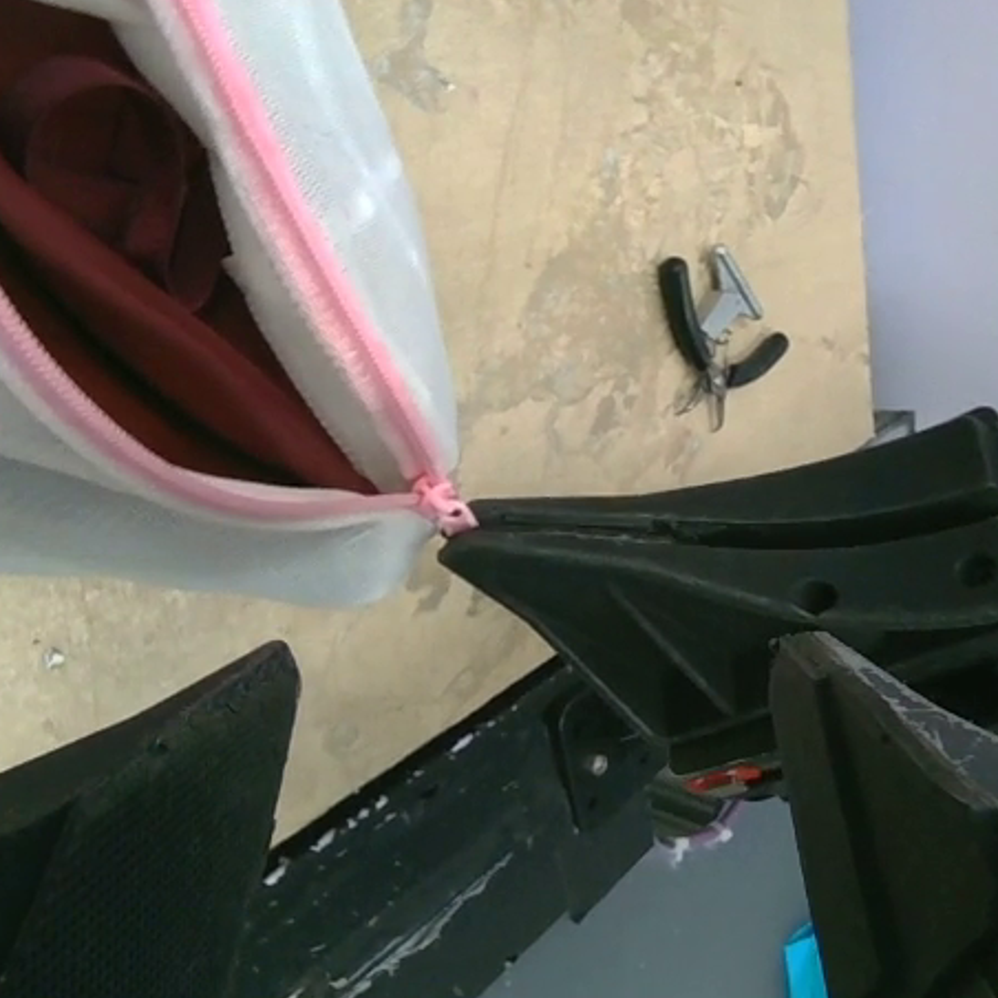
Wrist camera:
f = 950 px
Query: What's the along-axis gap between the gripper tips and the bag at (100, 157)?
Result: Depth-wise, along the approach, the bag at (100, 157) lies in front of the fingers by 7.5 centimetres.
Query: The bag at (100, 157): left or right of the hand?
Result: Aligning the TCP with the bag at (100, 157) requires a shift to the left.
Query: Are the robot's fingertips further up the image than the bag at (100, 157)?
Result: No.
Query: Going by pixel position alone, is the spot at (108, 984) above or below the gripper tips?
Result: In the frame, the spot at (108, 984) is below the gripper tips.
